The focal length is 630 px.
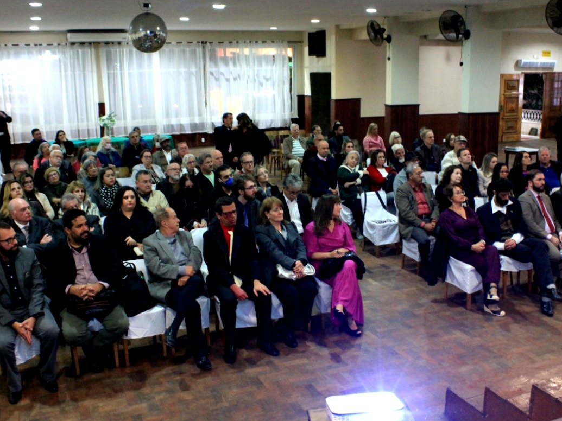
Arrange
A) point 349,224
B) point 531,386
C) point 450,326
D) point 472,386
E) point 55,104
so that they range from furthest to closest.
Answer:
point 55,104 > point 349,224 > point 450,326 > point 472,386 > point 531,386

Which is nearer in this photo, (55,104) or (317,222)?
(317,222)

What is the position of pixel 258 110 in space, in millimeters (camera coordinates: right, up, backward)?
(-628, 2769, -17485)

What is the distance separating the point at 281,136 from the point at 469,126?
418cm

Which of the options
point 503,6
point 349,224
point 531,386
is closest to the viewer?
point 531,386

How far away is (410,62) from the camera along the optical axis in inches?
512

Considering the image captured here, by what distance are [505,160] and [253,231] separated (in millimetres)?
9560

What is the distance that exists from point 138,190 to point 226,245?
1653 mm

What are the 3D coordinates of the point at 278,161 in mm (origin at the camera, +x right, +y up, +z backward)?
(-44, 1031, -13274)

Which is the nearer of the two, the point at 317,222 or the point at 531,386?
the point at 531,386

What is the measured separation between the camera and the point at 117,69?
16.1m

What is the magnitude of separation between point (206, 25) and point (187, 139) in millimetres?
3667

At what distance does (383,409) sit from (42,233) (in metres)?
3.82

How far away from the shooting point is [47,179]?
6.87 meters

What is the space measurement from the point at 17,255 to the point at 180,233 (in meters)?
1.18

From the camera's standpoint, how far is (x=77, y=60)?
1573 cm

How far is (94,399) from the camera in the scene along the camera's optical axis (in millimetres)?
4164

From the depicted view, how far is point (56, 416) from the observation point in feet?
13.1

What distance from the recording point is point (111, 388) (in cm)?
431

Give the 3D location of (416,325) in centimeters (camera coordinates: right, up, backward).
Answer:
(111, -95, -520)

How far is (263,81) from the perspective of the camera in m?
17.4

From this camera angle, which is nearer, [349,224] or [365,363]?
[365,363]

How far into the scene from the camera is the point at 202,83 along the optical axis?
55.2 feet
